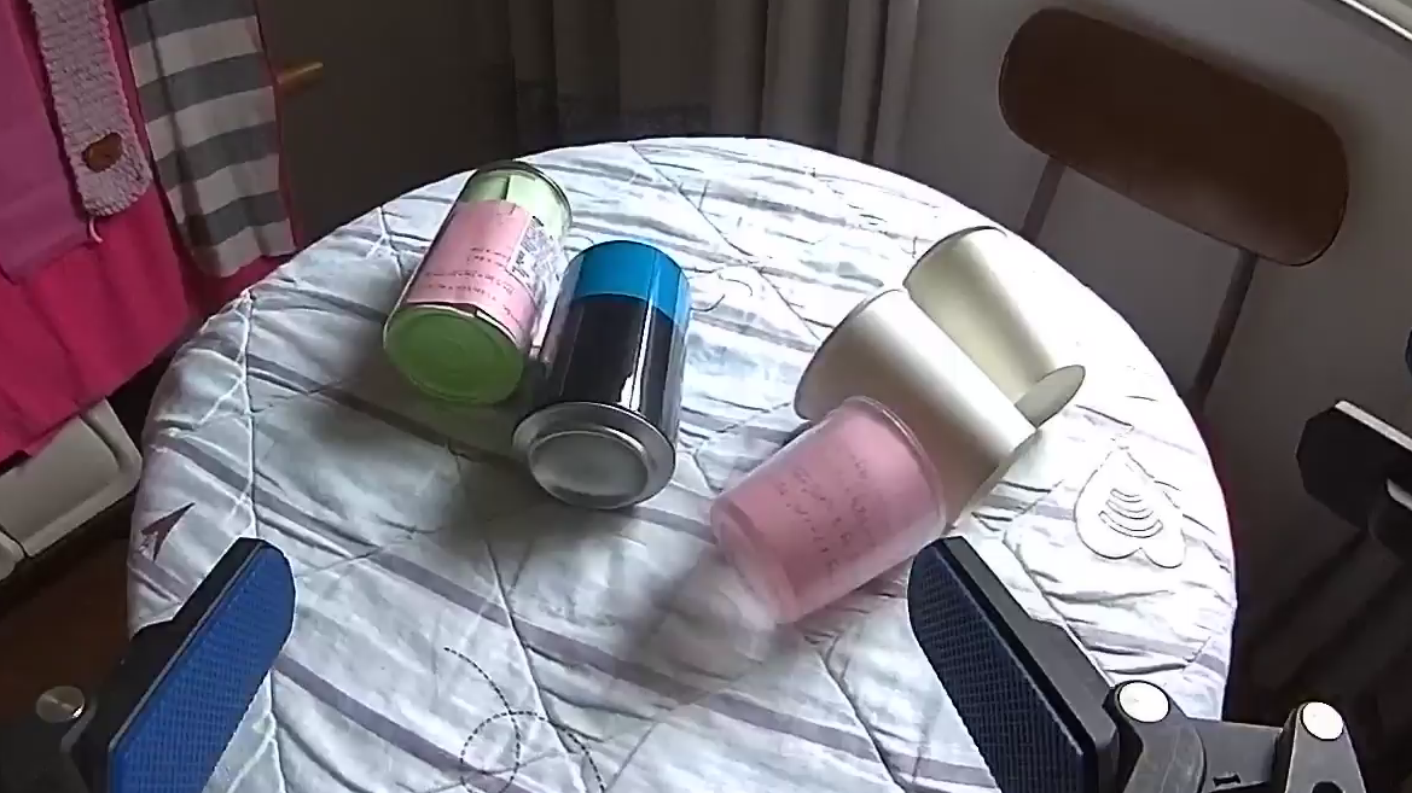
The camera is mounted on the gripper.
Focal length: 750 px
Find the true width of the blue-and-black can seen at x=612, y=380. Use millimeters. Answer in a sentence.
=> The blue-and-black can seen at x=612, y=380 is approximately 58 millimeters in width.
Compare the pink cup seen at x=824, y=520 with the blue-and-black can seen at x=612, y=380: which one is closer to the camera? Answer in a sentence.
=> Comparing how far the pink cup seen at x=824, y=520 and the blue-and-black can seen at x=612, y=380 are from the camera, the nearer is the pink cup.
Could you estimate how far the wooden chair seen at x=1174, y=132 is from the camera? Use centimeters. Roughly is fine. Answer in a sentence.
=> The wooden chair seen at x=1174, y=132 has a depth from the camera of 60 centimeters.
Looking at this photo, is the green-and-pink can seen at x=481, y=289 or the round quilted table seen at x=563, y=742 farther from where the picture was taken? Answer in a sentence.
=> Ranking the green-and-pink can seen at x=481, y=289 and the round quilted table seen at x=563, y=742 by depth, the farther comes out as the green-and-pink can.
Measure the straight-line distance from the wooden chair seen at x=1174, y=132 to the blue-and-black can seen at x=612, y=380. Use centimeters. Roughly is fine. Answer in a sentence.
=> Measured point to point, the wooden chair seen at x=1174, y=132 and the blue-and-black can seen at x=612, y=380 are 73 centimeters apart.
